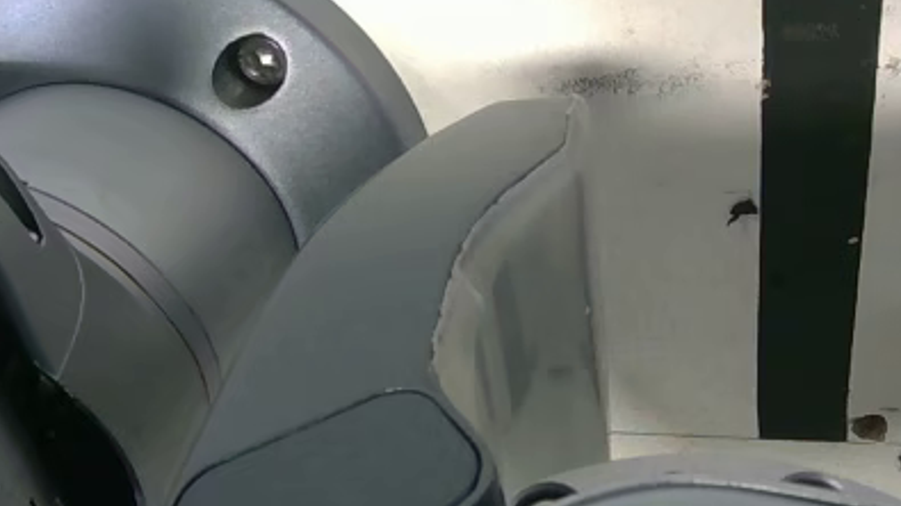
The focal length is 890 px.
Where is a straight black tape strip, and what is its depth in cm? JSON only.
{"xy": [831, 71], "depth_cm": 15.9}
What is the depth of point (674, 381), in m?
0.20
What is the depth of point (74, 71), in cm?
15.1
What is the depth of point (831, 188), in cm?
17.1
